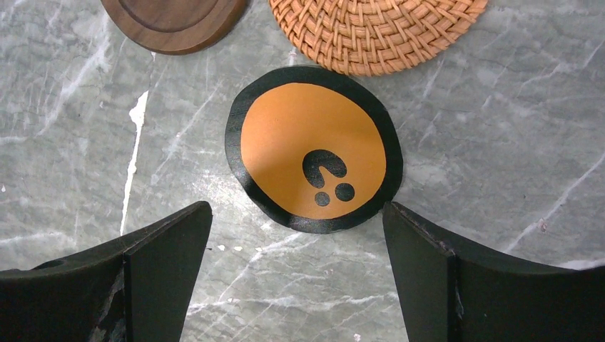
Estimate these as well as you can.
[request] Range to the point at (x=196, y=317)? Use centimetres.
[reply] I'd say 20.2 centimetres.
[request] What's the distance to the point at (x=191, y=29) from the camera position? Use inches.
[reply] Estimated at 6.0 inches.
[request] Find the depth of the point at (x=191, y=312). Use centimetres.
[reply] Maybe 20.2 centimetres.
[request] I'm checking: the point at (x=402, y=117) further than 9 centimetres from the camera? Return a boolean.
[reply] true
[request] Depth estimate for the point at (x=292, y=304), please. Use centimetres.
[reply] 18.0 centimetres, roughly.
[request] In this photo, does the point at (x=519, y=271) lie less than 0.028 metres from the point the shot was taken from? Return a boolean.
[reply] false
